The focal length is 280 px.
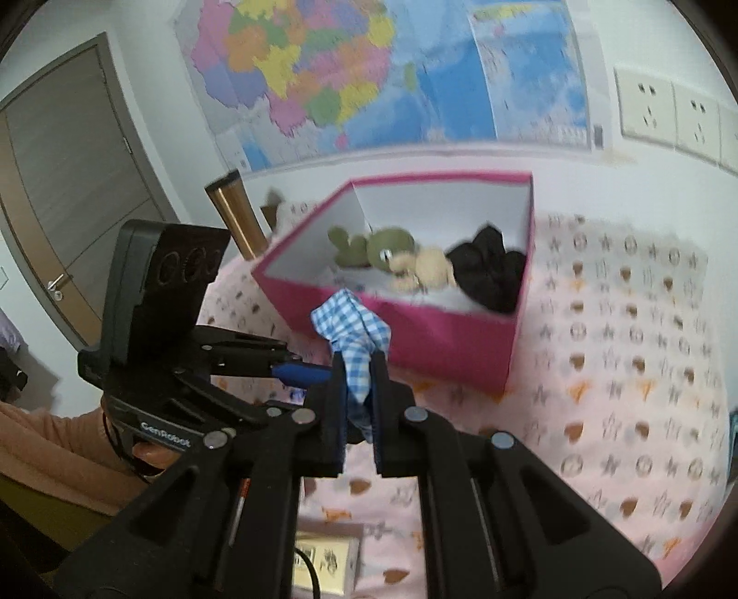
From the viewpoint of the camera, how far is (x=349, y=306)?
14.3 centimetres

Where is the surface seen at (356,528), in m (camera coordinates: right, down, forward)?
(-0.001, 0.191, 0.167)

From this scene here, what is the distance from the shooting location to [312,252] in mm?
405

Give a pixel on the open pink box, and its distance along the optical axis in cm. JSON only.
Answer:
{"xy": [461, 341], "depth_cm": 19.8}

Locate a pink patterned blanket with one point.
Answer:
[623, 369]

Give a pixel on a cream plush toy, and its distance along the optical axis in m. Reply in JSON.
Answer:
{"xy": [431, 270], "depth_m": 0.329}

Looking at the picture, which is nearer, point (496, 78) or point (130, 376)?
point (130, 376)

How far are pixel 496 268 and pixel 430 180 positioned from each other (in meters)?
0.17

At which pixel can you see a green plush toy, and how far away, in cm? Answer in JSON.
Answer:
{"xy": [383, 244], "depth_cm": 36.5}

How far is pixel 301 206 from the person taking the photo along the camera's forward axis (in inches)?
24.21

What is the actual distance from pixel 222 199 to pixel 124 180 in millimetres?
1088

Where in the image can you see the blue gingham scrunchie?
(353, 330)

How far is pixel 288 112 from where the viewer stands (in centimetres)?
47.7

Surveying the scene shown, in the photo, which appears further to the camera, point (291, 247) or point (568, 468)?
point (291, 247)

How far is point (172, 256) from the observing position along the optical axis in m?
0.12

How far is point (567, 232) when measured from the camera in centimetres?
29.7

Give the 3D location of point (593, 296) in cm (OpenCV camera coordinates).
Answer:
(28.1, 0.9, 25.2)

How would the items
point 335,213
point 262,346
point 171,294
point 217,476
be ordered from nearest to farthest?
point 217,476 → point 171,294 → point 262,346 → point 335,213

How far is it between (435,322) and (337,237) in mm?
236

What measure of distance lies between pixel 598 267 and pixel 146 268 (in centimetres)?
44.3

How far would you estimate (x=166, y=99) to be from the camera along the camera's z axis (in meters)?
0.71

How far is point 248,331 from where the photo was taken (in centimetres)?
40.6
